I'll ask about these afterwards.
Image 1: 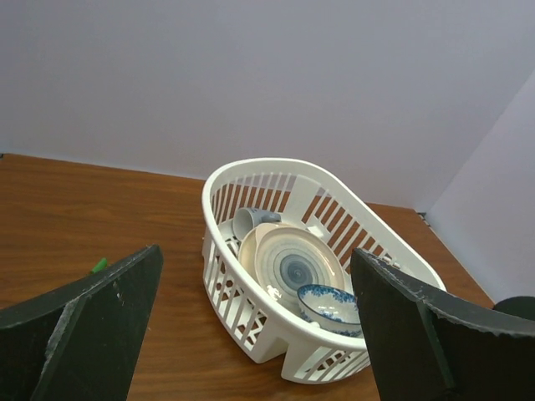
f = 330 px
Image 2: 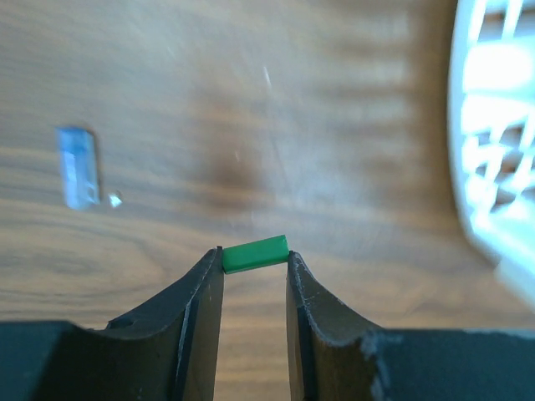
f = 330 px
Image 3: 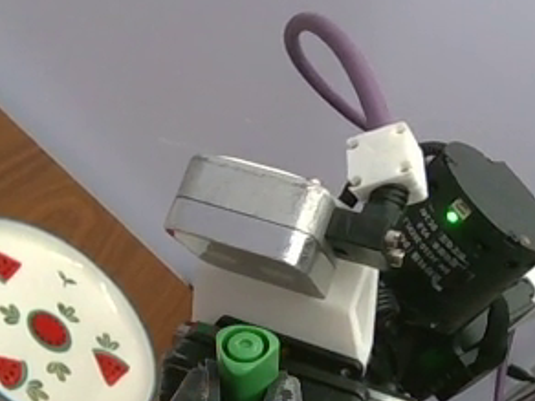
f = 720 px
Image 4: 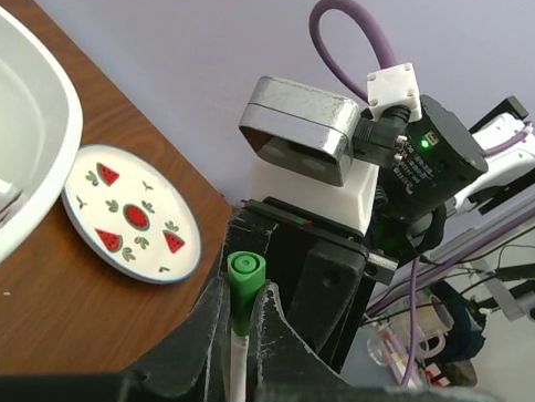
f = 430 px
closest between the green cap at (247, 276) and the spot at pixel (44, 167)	green cap at (247, 276)
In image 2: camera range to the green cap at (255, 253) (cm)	13.9
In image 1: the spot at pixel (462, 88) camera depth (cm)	82.9
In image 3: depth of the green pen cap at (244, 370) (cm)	13.0
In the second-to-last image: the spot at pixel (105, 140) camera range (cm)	83.6
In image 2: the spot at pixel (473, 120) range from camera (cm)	18.9
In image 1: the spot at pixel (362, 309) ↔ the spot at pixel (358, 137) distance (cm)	77.4
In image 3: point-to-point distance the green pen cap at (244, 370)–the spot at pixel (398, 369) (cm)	16.6
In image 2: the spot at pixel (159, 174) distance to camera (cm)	18.3
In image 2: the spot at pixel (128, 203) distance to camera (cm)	18.6
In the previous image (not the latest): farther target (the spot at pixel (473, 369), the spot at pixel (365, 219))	spot at pixel (473, 369)
